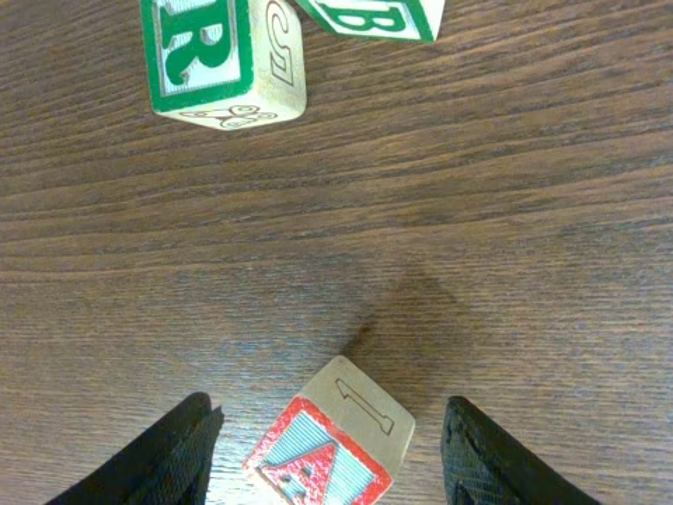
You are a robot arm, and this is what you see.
- sideways offset the butterfly drawing vs gripper
Use a full sentence.
- The left-right offset of the butterfly drawing with respect to the end effector is 2.4 centimetres left.
- How far does the hand have to reach forward to get level with the butterfly drawing? Use a full sentence.
- Along where the gripper points, the separation between its tips and the butterfly drawing is 5.7 centimetres.
- Along the gripper frame's vertical axis, how far is the butterfly drawing from where the gripper points? Use a full sentence.
- The gripper-frame vertical offset from the gripper line to the butterfly drawing comes out to 5.3 centimetres up.
